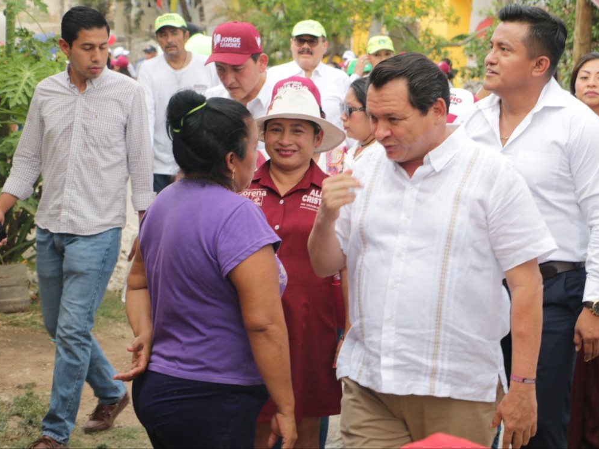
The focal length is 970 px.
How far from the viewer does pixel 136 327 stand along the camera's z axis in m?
3.78

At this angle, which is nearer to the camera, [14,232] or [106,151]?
[106,151]

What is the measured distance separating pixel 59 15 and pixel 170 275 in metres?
46.3

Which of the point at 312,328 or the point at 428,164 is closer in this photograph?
the point at 428,164

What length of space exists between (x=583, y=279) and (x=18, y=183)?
11.0ft

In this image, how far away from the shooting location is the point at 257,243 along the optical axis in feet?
11.1

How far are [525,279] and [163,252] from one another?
1296mm

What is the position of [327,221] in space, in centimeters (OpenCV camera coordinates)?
(10, -1, 350)

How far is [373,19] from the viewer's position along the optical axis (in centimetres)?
2312

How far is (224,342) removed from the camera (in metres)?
3.45

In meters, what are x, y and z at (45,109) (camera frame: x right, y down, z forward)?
(-1.50, -0.68, 5.74)

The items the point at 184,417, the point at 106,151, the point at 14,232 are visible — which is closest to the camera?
the point at 184,417

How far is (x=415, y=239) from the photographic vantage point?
3.46m

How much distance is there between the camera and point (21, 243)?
8.71 meters

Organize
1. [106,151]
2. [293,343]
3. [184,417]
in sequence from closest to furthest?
1. [184,417]
2. [293,343]
3. [106,151]

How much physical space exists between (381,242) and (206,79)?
5.98m

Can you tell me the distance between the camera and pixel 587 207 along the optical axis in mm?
4291

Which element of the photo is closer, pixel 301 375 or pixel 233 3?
pixel 301 375

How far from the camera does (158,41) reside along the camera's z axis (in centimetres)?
955

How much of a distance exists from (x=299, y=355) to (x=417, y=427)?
33.6 inches

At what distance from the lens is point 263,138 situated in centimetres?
460

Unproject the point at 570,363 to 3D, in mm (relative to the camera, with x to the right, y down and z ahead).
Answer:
(1251, 643, 4475)

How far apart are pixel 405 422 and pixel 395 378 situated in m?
0.23
